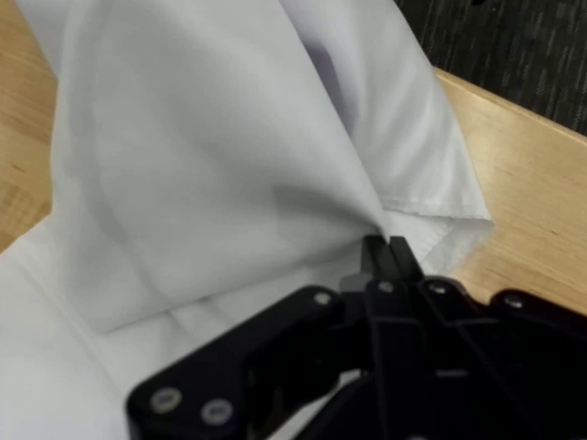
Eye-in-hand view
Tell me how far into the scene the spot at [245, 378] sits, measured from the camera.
9.1 cm
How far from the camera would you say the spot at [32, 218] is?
25.0 cm
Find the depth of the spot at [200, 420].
8.3 cm
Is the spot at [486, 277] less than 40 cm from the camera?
yes
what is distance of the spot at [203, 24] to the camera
17.9 cm
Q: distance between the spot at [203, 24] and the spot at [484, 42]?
138.3 cm
